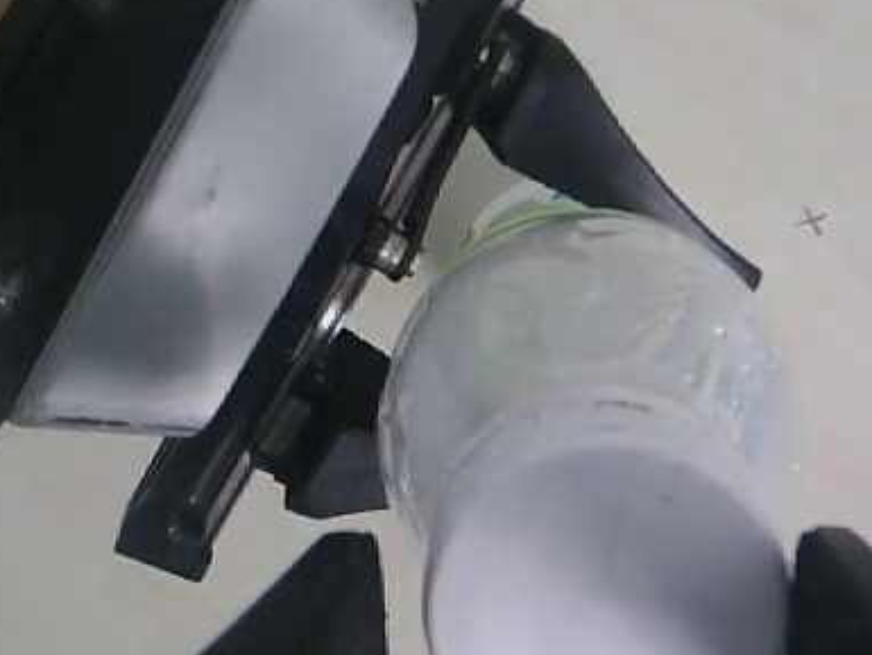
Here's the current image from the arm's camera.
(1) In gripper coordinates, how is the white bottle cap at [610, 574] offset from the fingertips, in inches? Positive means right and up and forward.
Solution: [0.1, 0.2, 0.0]
